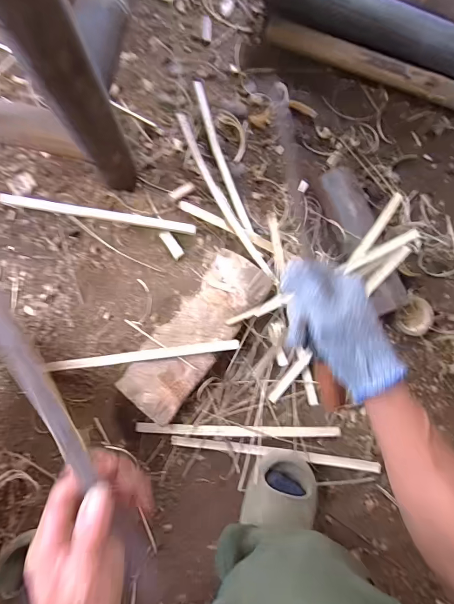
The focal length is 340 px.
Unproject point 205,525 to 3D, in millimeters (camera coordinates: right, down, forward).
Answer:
(-34, 359, 546)

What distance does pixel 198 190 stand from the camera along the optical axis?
2.038 feet

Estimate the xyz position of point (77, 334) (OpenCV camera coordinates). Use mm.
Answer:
(-253, 55, 584)

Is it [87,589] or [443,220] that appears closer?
[87,589]

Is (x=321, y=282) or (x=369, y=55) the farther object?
(x=369, y=55)

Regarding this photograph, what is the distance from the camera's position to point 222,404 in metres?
0.568

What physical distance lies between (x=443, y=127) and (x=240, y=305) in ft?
1.865

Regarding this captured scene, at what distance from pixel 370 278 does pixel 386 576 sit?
0.485m

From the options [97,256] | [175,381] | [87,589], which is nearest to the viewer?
[87,589]

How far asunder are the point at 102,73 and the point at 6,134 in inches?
6.84

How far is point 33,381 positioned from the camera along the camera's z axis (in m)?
0.239

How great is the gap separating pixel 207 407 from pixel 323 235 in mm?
381

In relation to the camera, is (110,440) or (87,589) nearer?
(87,589)

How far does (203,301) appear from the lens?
0.568 meters

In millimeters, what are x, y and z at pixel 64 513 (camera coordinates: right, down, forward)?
(-119, 156, 254)

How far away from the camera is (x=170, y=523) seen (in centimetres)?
54.3

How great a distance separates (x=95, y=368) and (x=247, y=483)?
309 mm

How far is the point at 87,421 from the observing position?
55.1cm

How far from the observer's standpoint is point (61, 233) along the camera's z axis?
0.605 m

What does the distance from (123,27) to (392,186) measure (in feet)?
1.738

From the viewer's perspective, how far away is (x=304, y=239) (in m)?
0.619

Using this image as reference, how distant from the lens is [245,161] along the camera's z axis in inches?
25.29

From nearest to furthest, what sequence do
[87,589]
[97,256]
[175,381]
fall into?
1. [87,589]
2. [175,381]
3. [97,256]
